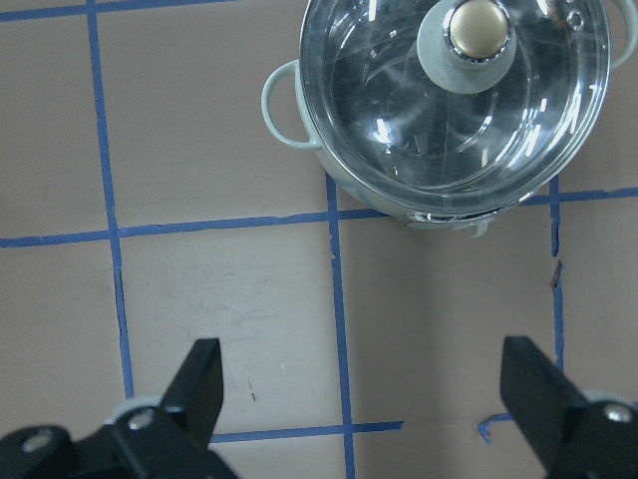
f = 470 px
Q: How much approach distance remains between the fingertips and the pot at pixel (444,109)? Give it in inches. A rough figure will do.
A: Estimated 13 inches.
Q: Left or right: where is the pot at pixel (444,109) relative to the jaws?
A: Confirmed: right.
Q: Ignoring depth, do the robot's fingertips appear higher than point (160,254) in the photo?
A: No.
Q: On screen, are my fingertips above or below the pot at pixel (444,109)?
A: The fingertips appear below the pot at pixel (444,109) in the picture.
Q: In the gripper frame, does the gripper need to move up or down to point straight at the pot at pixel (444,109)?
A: The gripper should go up.
